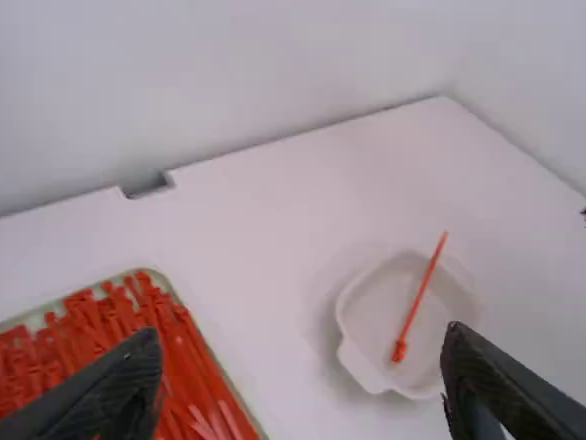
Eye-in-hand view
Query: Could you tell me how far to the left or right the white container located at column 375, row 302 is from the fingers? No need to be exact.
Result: Probably 93 mm right.
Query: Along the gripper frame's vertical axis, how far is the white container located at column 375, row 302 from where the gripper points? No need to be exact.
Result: It's 252 mm down in the gripper's frame.
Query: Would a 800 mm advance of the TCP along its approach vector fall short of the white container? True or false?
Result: false
